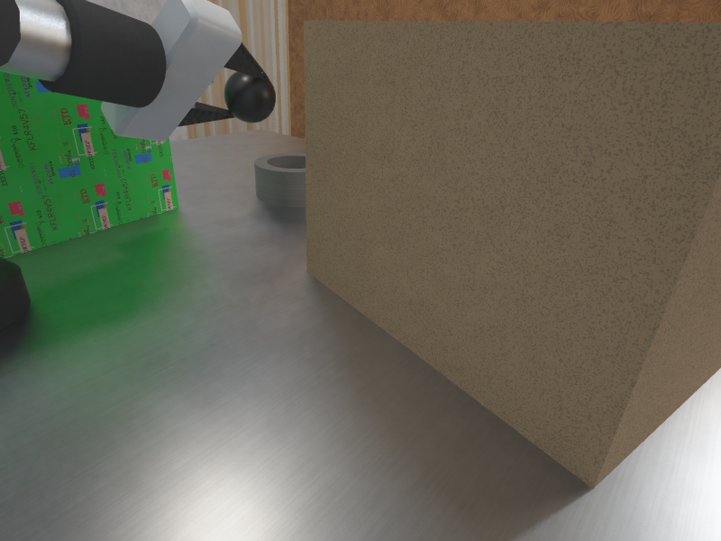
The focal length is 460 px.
From this vantage point, how far off is the ball at pixel (249, 97), in cm? No need to be exact.
=> 49 cm.
From this vantage point, how far off is the point at (495, 335), in cm? No need to be exact.
=> 28 cm.
From this vantage point, how far off is the point at (677, 228), in cm? No need to be exact.
=> 18 cm.
From this vantage point, how far off is the point at (37, 298), in cm? No need to be exact.
=> 39 cm.
From this vantage point, how far off is the point at (331, 270), in cm? No need to be exact.
=> 42 cm.
